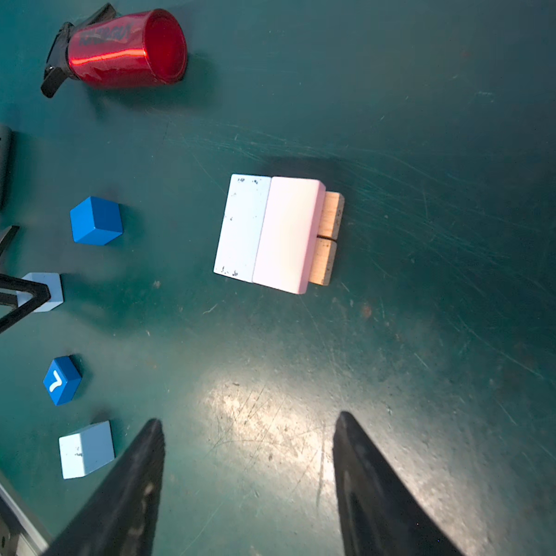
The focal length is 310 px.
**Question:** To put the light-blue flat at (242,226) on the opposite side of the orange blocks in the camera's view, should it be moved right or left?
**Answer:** right

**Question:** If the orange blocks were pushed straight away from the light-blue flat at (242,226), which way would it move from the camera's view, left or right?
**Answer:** right

